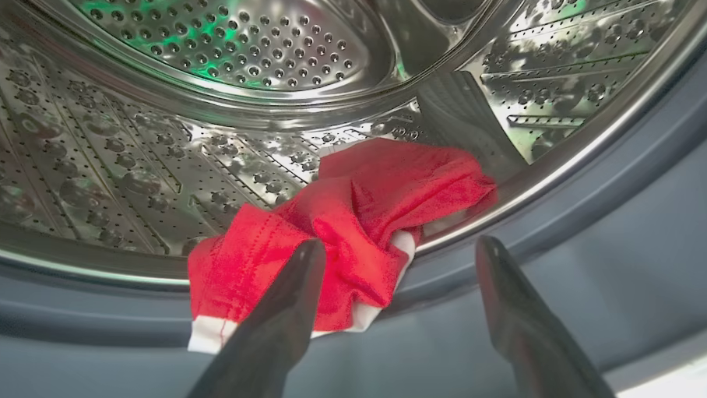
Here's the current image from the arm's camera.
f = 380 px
depth from camera for point column 624, row 320
A: 11.9 centimetres B: 17.7 centimetres

A

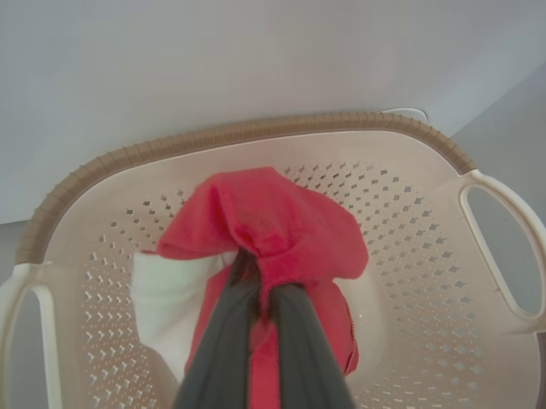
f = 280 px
depth from camera for point column 414, row 370
A: 22.3 centimetres B: 34.2 centimetres C: 14.6 centimetres

A

